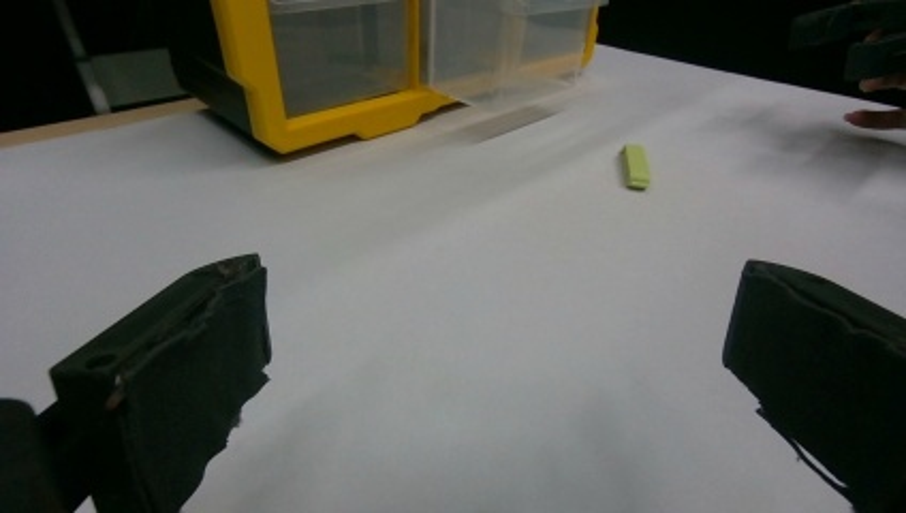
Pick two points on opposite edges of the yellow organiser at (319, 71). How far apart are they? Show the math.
True size ≈ 30.9 cm
Opposite edges: (178, 76), (563, 76)
Size in pixels = 563 - 178 = 385 px
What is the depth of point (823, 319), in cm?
7.0
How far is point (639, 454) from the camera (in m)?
0.153
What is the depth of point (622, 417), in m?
0.164
